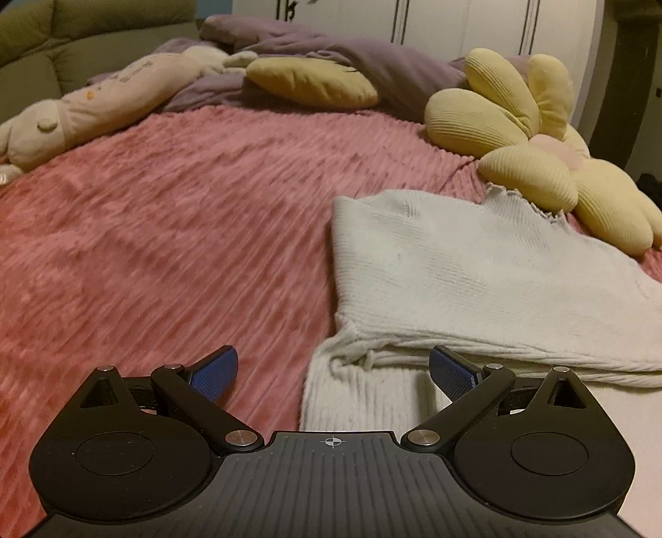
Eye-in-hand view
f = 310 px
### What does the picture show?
A black gripper faces a white ribbed garment lying on a bed with a pink cover, with cushions and a purple blanket behind it.

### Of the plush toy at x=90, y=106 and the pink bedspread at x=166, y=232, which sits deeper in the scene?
plush toy

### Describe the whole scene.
A bed with a textured pink cover fills most of the view, with a white ribbed garment lying on it in front of a black two-fingered gripper. Yellow petal-shaped cushions, a long pale plush and a rumpled purple blanket are toward the back. Behind the bed are a green padded headboard and white cabinet doors.

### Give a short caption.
White knit garment on a pink bed

